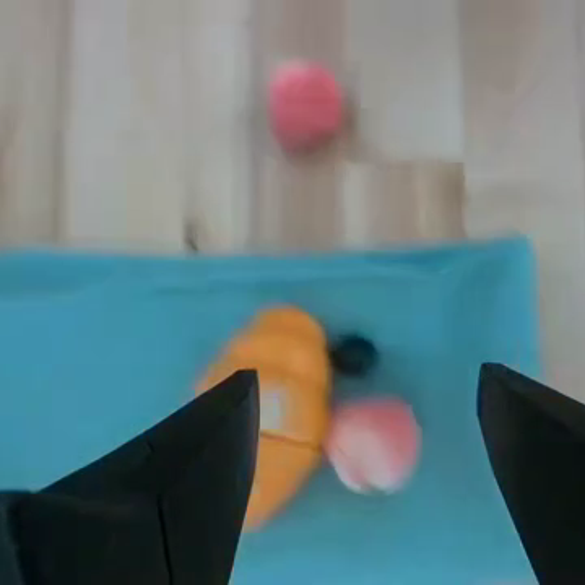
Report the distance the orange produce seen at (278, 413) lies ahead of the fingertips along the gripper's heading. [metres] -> 0.035
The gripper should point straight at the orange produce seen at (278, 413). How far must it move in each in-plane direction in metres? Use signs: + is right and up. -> [-0.021, -0.028]
